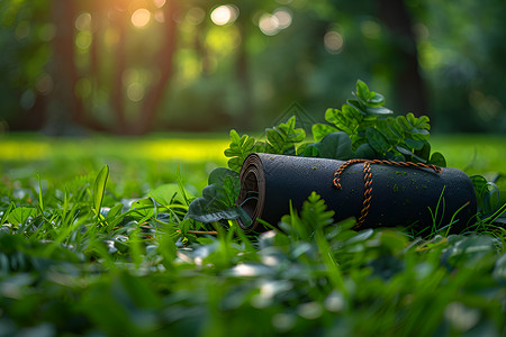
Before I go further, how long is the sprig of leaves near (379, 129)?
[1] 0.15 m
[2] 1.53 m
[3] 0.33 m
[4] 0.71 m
[3]
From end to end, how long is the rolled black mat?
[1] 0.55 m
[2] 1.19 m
[1]
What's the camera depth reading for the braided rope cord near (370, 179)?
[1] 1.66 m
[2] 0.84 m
[1]
